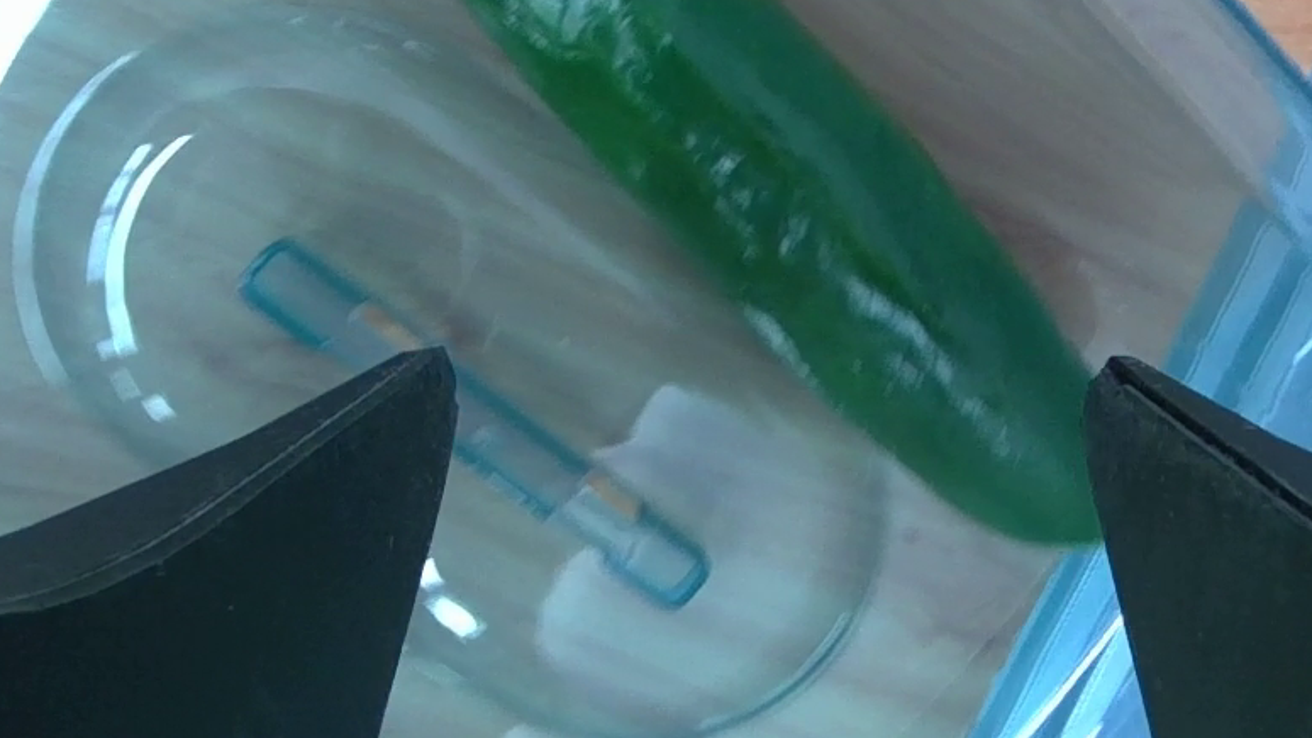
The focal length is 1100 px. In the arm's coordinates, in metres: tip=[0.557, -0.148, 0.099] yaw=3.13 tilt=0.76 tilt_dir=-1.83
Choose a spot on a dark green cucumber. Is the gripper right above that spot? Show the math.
Dark green cucumber: pixel (729, 121)
Where the gripper would land: (682, 290)
Gap right in the image ≈ 0.002 m
Gap up in the image ≈ 0.035 m
Image right, in the arm's axes = (cos(yaw), sin(yaw)) = (cos(3.13), sin(3.13)) = (-1.000, 0.012)
Image up, in the arm's axes = (-sin(yaw), cos(yaw)) = (-0.012, -1.000)
Move = gap right × image right + gap up × image up = 0.002 × (-1.000, 0.012) + 0.035 × (-0.012, -1.000) = (-0.002, -0.035) m
New position = tip + move = (0.557, -0.148) + (-0.002, -0.035) = (0.555, -0.183) m
Distance to move = √((-0.002)² + (-0.035)²) = 0.035 m
Lined up (within 0.02 m)? 0.035 ≥ 0.02, so no
